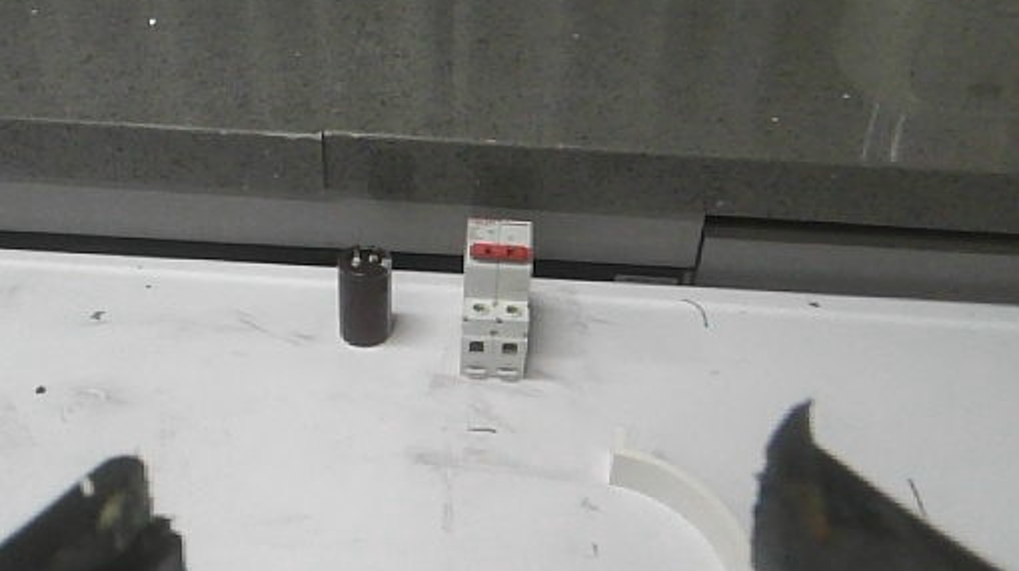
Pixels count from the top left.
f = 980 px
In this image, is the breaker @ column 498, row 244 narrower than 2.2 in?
yes
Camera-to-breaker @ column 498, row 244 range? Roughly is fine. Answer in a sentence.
The depth is 20 in.
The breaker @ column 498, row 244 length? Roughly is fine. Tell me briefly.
Approximately 3 in.
